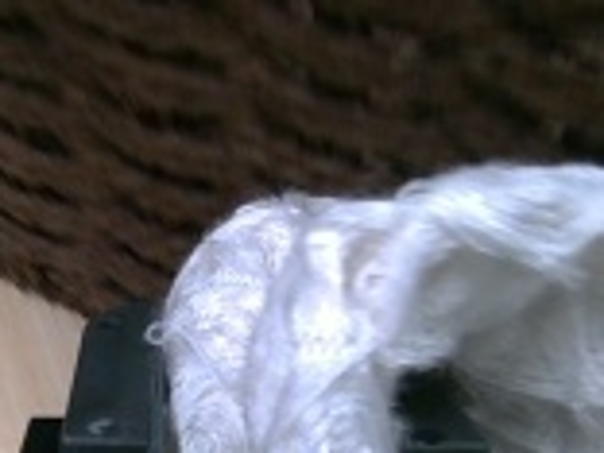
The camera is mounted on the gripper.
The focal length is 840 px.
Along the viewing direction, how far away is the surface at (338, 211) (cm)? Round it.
The camera is 8cm from the surface at (338, 211).
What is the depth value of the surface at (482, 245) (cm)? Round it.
Roughly 7cm.
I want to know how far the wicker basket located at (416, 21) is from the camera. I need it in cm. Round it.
Approximately 9cm.
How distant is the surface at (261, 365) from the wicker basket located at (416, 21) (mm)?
About 37mm apart.
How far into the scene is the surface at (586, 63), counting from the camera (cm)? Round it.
Roughly 8cm from the viewpoint.
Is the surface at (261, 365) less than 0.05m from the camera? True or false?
false
